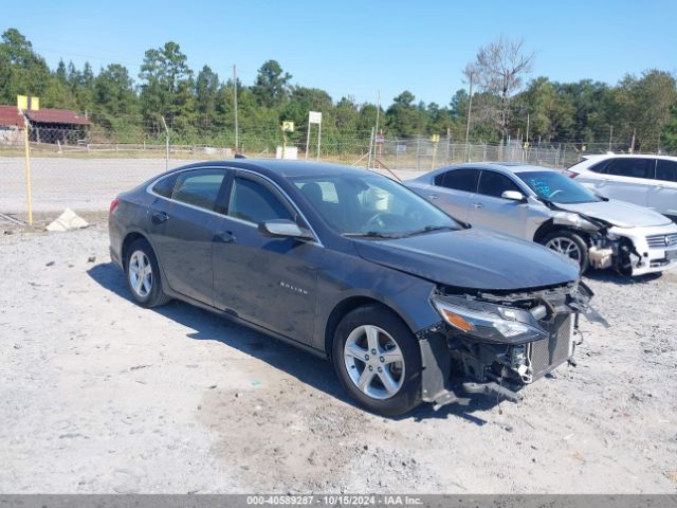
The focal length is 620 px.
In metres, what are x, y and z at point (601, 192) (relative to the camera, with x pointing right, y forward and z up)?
(5.40, 12.75, 1.27)

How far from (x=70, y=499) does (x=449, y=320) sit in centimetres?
231

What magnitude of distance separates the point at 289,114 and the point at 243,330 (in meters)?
61.9

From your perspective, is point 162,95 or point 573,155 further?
point 162,95

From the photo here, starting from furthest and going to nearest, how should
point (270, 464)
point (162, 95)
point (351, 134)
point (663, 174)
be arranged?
point (162, 95)
point (351, 134)
point (663, 174)
point (270, 464)

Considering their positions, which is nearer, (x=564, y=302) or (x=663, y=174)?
(x=564, y=302)

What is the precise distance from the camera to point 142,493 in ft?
10.6

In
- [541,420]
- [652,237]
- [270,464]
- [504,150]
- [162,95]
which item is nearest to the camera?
[270,464]

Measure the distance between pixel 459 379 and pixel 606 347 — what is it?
243 cm

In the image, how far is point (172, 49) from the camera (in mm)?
70250

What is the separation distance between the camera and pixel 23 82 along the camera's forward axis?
231 ft

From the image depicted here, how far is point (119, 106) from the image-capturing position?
72.2 meters

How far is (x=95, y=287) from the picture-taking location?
283 inches

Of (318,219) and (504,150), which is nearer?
(318,219)

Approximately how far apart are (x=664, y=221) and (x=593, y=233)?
131cm

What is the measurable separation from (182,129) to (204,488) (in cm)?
5525

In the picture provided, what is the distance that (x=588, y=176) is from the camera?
12867mm

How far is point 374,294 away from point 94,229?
792 centimetres

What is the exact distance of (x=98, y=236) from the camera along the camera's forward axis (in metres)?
9.95

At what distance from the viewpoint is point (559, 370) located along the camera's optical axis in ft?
16.8

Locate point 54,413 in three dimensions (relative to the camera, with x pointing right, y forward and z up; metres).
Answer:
(-1.87, 4.09, -1.05)

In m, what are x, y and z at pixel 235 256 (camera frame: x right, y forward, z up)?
(-0.85, 5.12, -0.02)

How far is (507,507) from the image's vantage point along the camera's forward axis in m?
3.23
